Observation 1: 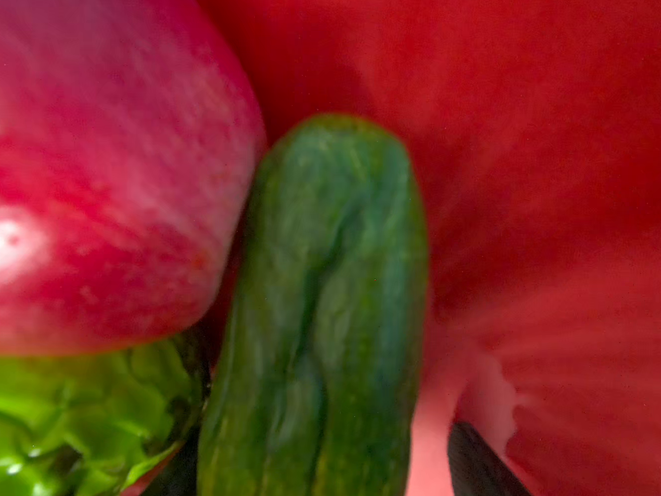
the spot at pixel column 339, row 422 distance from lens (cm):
5.7
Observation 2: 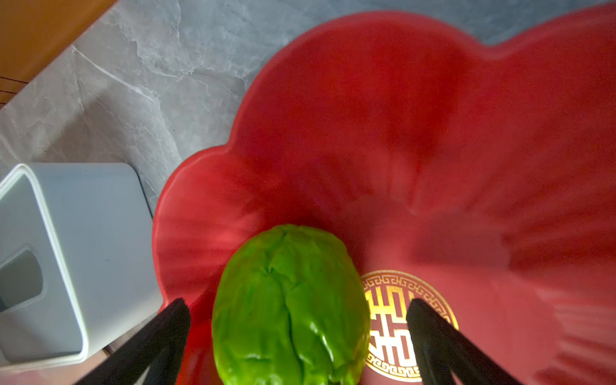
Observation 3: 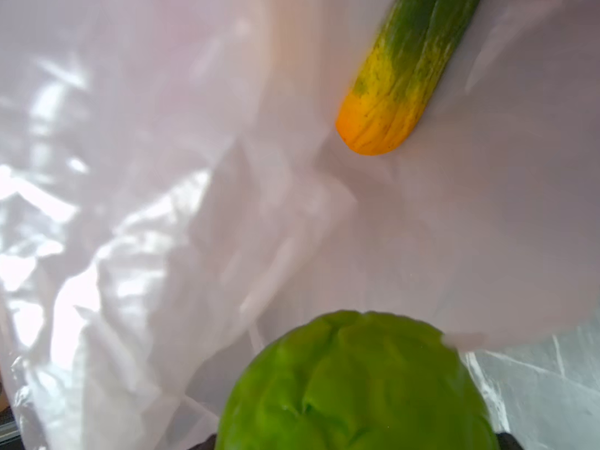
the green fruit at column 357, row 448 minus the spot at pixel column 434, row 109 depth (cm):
-11.6
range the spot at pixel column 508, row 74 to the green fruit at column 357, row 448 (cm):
14.4
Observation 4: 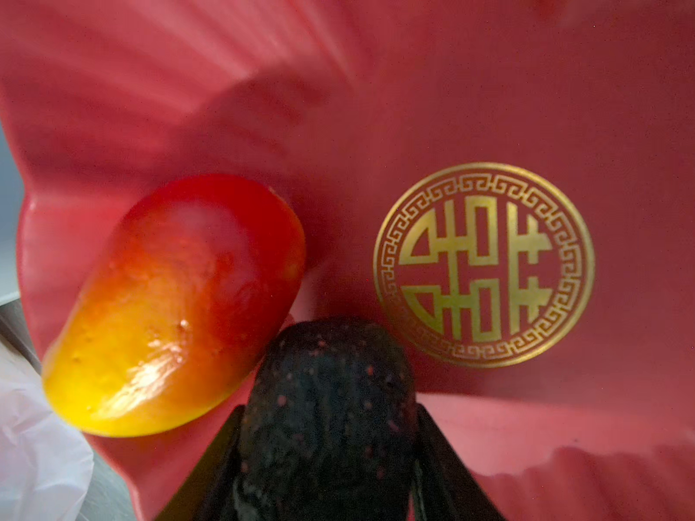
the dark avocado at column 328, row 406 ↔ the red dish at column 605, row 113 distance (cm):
9.0
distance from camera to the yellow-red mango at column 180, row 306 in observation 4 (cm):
6.3
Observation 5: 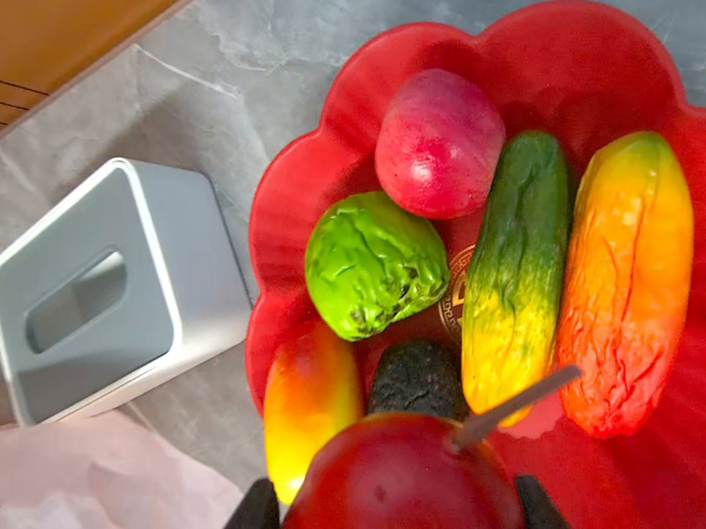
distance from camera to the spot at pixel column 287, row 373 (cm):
21.6
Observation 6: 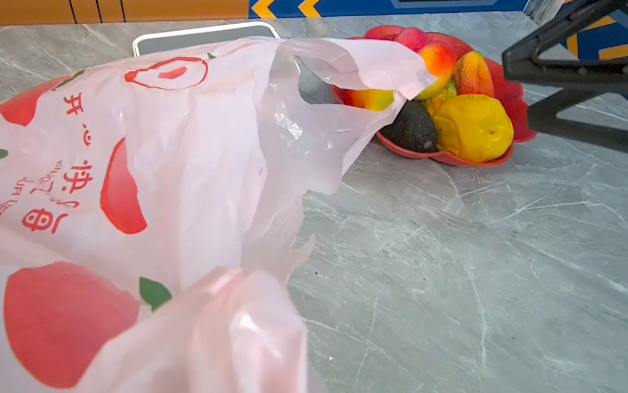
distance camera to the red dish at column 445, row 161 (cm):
44.3
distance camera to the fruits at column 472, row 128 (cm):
41.5
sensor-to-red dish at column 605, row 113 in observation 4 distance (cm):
7.1
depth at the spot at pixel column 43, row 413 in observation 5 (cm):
33.8
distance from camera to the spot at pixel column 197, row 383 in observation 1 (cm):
8.6
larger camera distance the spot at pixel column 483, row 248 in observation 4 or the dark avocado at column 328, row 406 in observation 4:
spot at pixel column 483, row 248 in observation 4
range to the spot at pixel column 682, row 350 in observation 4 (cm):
7.9
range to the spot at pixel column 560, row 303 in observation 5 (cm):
18.0
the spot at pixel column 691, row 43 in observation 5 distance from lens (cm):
18.4
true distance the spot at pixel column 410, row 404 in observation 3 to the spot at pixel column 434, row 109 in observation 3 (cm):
15.0
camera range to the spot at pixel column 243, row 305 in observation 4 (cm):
6.8
